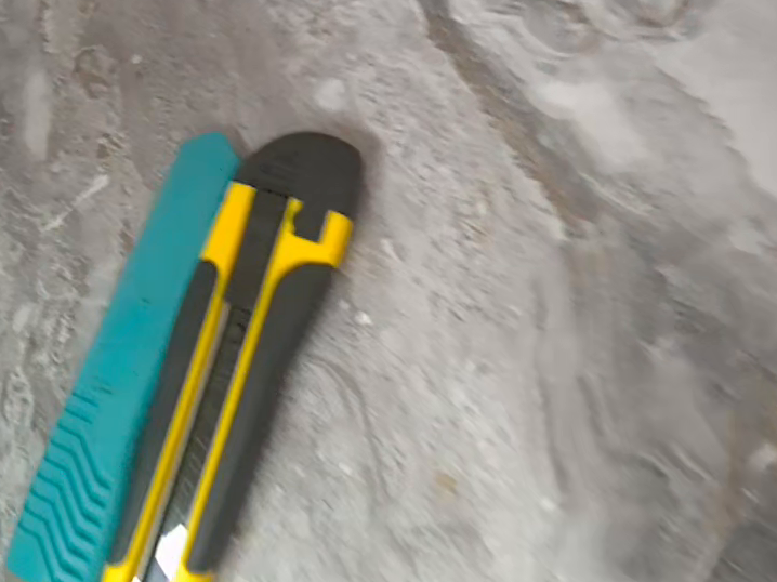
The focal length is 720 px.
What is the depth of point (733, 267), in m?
0.192
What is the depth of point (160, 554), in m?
0.207
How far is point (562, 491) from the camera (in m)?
0.193
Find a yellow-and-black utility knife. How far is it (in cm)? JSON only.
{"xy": [288, 210], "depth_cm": 21.0}
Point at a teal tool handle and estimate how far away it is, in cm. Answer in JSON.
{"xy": [79, 486], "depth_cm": 21.6}
